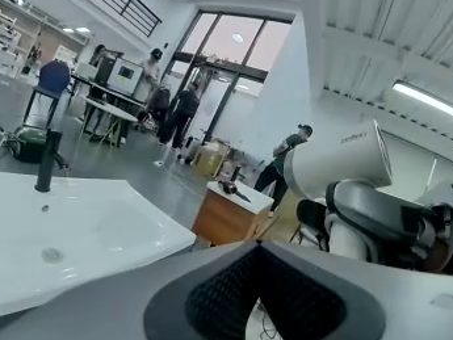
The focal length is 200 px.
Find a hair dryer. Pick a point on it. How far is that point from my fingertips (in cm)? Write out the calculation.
Where the fingertips would meet: pixel (269, 235), depth ≈ 11.0 cm
Hair dryer: pixel (338, 168), depth ≈ 17.7 cm
Ahead = object depth - fingertip depth = 17.7 - 11.0 = 6.7 cm
Right of the fingertips ≈ 6.9 cm
Down from the fingertips ≈ -3.1 cm
Total distance = √(ahead² + right² + down²) = √(6.7² + 6.9² + (-3.1)²) = 10.1 cm
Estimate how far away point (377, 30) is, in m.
1.757
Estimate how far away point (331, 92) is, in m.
3.793
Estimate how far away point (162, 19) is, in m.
5.335
